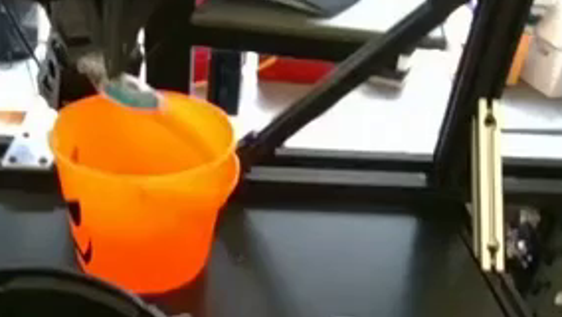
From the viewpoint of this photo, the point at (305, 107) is 60 cm away.
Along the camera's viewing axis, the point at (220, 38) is 95 cm out.
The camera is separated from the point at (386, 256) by 57 cm.
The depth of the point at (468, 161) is 64 cm.
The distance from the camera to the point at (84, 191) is 44 cm.
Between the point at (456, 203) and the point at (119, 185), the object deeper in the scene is the point at (456, 203).
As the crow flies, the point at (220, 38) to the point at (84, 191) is 55 cm.
